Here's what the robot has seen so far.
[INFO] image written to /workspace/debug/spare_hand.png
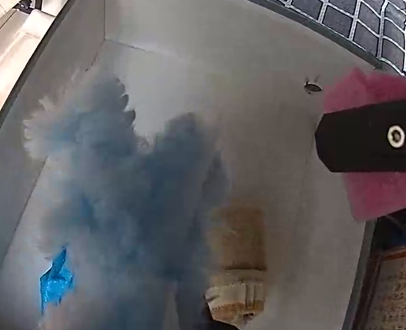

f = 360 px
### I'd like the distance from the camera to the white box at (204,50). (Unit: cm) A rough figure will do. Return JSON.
{"result_cm": 28}

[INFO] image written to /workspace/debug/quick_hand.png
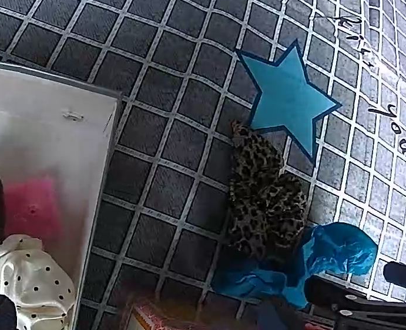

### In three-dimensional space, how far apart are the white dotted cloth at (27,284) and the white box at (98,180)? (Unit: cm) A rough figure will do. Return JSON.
{"result_cm": 7}

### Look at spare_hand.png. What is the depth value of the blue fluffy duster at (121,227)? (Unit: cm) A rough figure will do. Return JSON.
{"result_cm": 9}

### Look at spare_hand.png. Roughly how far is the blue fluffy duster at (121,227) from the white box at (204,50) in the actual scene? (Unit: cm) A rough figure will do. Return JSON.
{"result_cm": 22}

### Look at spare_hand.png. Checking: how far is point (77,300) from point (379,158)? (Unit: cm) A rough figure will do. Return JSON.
{"result_cm": 9}

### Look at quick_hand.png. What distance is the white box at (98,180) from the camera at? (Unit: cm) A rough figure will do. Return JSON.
{"result_cm": 20}

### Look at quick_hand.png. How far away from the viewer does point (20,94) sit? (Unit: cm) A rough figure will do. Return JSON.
{"result_cm": 22}

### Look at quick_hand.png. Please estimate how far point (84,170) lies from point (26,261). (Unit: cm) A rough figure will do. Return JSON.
{"result_cm": 10}

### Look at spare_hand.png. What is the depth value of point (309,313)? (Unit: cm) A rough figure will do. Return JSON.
{"result_cm": 20}

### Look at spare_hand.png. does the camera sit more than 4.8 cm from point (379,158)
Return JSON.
{"result": true}

